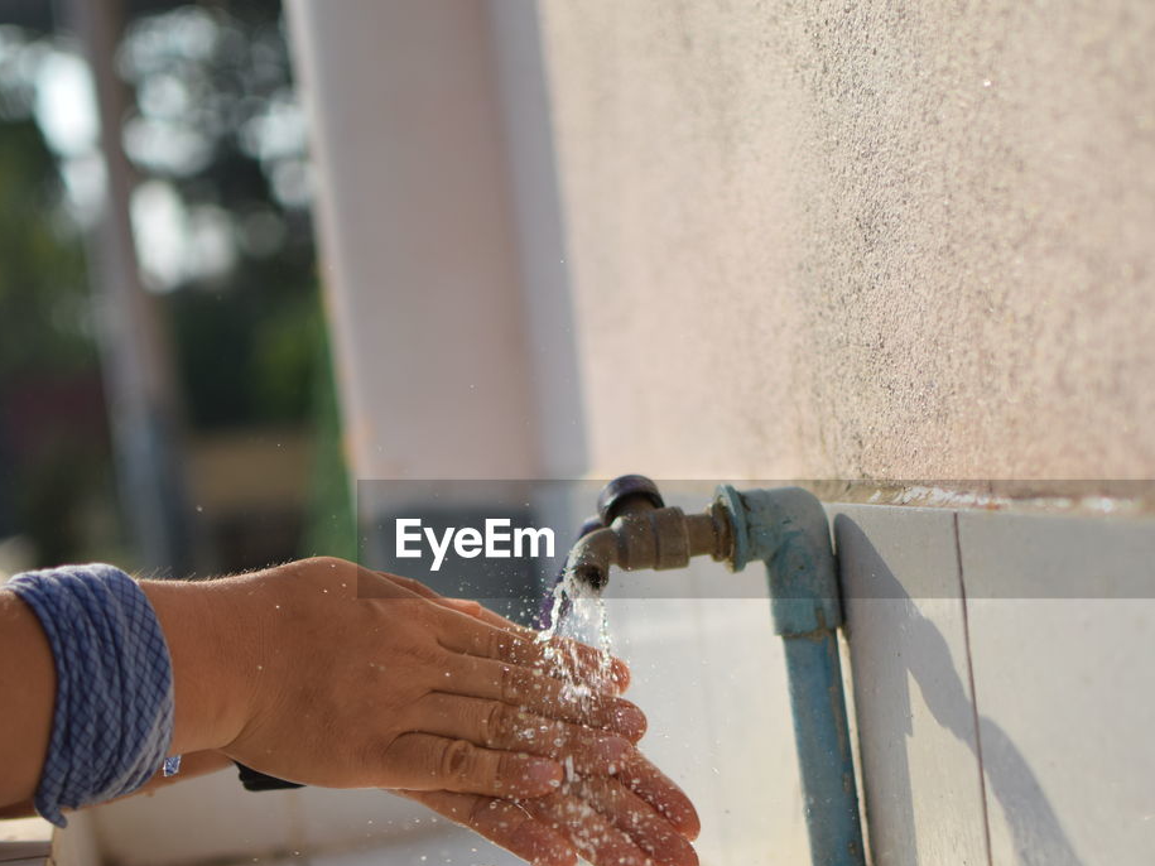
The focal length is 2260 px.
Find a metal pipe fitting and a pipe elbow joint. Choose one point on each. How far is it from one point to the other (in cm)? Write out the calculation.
Metal pipe fitting: pixel (651, 542), depth ≈ 81.3 cm
Pipe elbow joint: pixel (788, 554), depth ≈ 83.4 cm
Gap in the image plane ≈ 5.1 cm
Depth gap = 83.4 - 81.3 = 2.1 cm
Total distance = √(gap in the image plane² + depth gap²) = √(5.1² + 2.1²) = 5.5 cm
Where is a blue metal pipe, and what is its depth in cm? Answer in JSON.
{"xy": [808, 669], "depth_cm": 83.5}
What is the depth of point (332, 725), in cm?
78.6
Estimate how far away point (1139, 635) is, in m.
0.663
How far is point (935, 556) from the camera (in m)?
0.765
